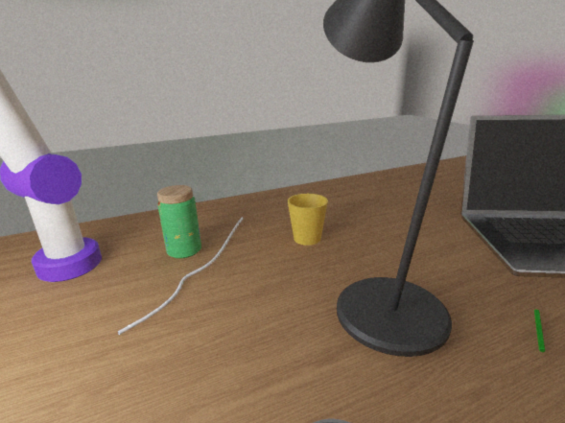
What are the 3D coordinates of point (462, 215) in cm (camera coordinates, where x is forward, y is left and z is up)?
(75.4, -39.6, -0.9)

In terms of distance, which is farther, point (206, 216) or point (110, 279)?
point (206, 216)

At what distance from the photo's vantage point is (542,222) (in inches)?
27.88

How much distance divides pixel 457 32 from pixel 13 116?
0.556 meters

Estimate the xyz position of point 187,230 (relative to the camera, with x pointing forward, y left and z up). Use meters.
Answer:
(0.612, 0.171, -0.035)

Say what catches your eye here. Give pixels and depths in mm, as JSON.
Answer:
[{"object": "jar", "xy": [179, 221], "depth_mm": 599}, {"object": "cup", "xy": [307, 218], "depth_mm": 637}]

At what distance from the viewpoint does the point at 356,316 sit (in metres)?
0.454

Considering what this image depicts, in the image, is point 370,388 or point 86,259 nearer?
point 370,388

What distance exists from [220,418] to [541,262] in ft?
1.834

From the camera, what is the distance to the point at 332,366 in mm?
402

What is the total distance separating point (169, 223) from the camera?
0.600 m

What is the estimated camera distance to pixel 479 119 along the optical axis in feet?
2.350

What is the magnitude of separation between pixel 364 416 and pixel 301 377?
7.8 cm

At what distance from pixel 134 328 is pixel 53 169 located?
276mm

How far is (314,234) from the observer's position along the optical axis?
25.92 inches

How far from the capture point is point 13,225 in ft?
7.375

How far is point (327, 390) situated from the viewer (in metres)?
0.372
